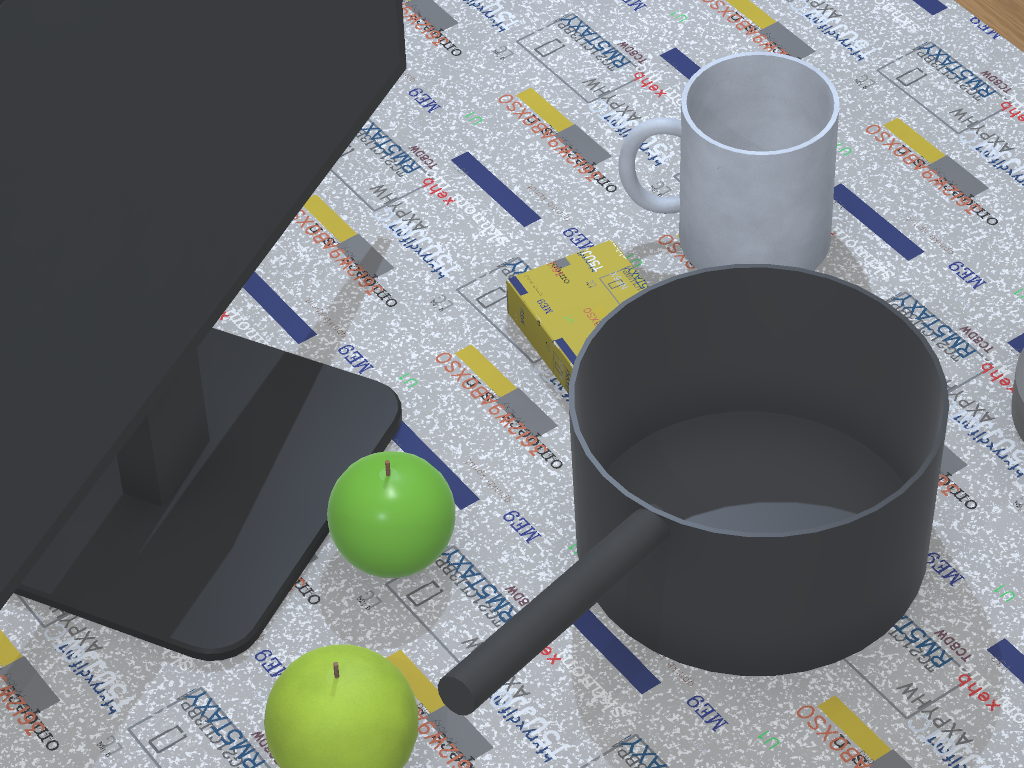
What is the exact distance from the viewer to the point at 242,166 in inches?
67.04

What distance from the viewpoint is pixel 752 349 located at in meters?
1.77

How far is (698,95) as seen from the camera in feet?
6.13

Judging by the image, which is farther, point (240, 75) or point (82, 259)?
point (240, 75)

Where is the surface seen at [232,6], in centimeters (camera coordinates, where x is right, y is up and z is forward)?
(-14.4, 19.5, 163.3)

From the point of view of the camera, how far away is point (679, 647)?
5.503ft

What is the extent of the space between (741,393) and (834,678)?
19.8 centimetres

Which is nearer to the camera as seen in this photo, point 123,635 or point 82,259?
point 82,259

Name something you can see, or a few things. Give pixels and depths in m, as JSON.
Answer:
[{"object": "pot", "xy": [741, 450], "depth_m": 1.788}, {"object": "mug", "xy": [745, 185], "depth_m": 1.827}]

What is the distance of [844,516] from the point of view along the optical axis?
5.746 ft

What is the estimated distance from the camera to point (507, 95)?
2.01 metres

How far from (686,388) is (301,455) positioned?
0.725ft

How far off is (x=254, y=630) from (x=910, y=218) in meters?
0.50

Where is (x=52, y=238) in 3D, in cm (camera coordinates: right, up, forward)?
(-22.2, 7.0, 152.5)

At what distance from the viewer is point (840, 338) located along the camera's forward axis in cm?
174.9

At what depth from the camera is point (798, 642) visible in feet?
5.45

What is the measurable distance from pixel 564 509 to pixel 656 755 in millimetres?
179

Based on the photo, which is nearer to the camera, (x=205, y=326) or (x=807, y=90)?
(x=205, y=326)
